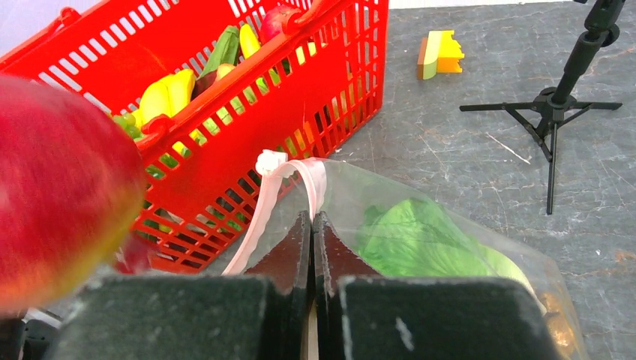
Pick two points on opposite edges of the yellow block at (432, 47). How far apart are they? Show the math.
Real size ~ 8.2 cm
Opposite edges: (429, 78), (435, 30)
Apparent size = sqrt((435 - 429)**2 + (78 - 30)**2) = 48 px
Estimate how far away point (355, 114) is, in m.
0.46
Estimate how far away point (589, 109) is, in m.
0.39
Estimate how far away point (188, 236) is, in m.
0.39
